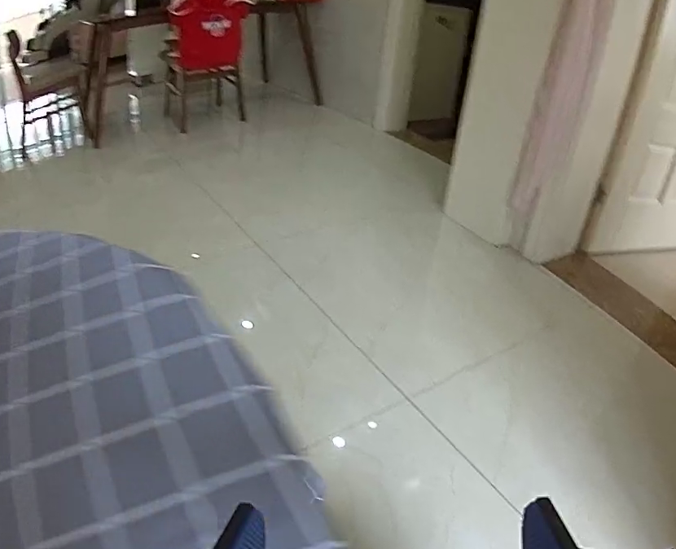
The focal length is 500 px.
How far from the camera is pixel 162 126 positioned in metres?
2.808

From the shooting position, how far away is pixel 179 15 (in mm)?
2288

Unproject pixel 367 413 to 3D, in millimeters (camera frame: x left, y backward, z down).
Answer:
(-66, -1096, 311)

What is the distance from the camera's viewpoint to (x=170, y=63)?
8.569ft

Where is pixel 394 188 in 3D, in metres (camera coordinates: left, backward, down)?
(-0.233, -2.117, -0.370)

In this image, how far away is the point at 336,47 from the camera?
288.2 centimetres

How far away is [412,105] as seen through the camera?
110.82 inches

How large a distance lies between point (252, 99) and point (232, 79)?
1.276ft

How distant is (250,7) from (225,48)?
328 mm

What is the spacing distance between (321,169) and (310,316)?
1.061m

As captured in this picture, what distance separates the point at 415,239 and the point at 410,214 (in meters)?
0.196

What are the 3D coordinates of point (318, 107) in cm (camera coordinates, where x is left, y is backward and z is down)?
(14.4, -313.5, -108.7)

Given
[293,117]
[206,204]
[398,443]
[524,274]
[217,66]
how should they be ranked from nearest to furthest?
1. [398,443]
2. [524,274]
3. [206,204]
4. [217,66]
5. [293,117]

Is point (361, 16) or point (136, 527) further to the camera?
point (361, 16)

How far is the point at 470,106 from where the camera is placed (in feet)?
5.520

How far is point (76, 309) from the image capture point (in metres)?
0.243

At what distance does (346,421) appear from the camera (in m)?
1.074

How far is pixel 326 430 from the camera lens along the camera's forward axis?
41.42 inches

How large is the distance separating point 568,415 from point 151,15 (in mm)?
2790

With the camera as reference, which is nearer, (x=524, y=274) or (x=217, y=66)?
(x=524, y=274)

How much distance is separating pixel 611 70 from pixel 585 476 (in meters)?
1.205

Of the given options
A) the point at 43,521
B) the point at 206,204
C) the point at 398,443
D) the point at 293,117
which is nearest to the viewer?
the point at 43,521
